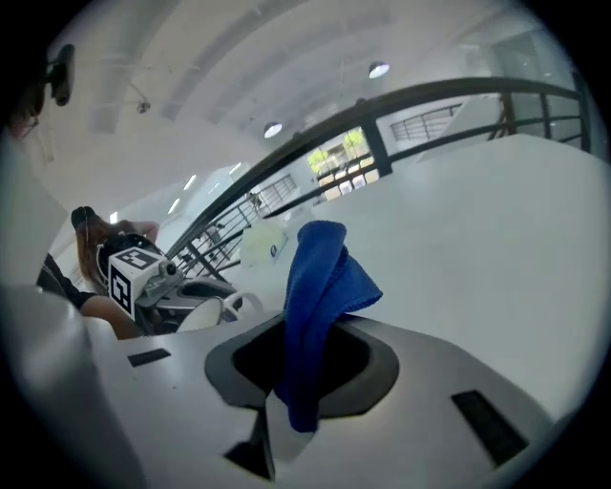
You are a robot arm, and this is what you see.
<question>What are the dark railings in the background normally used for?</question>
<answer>They are normally used to keep people from falling over an edge.</answer>
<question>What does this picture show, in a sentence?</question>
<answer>It shows a wide, round fisheye view of a gripper holding a blue cloth in a bright indoor space with railings and a person off to the left.</answer>
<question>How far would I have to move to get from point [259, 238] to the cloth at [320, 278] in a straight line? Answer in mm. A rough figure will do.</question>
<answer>About 264 mm.</answer>
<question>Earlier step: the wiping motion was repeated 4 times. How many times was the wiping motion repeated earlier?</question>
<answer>It was repeated 4 times.</answer>
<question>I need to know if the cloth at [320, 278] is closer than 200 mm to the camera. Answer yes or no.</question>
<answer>Yes.</answer>
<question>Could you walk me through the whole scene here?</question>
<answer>A gripper holds a folded blue cloth in front of a broad white surface. To the left, a person with long hair is beside some equipment carrying a white cube with black square markers. Behind them are dark railings, a pale ceiling with hanging lamps, and a bright window area.</answer>
